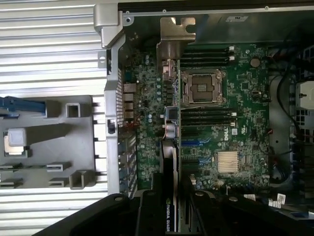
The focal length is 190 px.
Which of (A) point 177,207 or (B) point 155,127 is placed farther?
(B) point 155,127

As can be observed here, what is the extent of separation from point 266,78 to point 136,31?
0.29 m

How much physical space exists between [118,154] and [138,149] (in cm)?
15.0

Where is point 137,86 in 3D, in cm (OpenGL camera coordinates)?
(-4.2, 6.9, -40.3)

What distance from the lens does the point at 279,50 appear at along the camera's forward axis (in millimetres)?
402

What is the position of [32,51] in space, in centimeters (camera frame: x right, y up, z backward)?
(-28.4, 15.5, -43.6)

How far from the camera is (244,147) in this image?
41.4 cm

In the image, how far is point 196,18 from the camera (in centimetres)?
28.1

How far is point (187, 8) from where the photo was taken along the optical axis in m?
0.26

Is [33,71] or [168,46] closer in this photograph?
[168,46]

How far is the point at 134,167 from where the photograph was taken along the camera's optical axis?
0.38 m

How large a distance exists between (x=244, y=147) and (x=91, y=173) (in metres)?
0.34

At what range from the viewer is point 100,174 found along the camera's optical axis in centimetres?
44.3

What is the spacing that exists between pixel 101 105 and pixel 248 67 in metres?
0.33

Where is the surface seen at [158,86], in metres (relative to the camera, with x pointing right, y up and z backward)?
(0.003, 0.070, -0.403)

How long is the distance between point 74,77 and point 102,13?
8.34 inches

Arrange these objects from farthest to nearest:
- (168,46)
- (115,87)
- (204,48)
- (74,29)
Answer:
(74,29) → (204,48) → (115,87) → (168,46)

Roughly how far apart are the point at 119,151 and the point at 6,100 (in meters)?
0.20

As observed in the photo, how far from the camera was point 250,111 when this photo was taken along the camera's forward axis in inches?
16.17

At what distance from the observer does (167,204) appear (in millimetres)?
156

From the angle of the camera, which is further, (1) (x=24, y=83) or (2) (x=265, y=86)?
(1) (x=24, y=83)

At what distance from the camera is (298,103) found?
1.099ft

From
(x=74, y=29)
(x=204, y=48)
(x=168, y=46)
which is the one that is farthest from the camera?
(x=74, y=29)
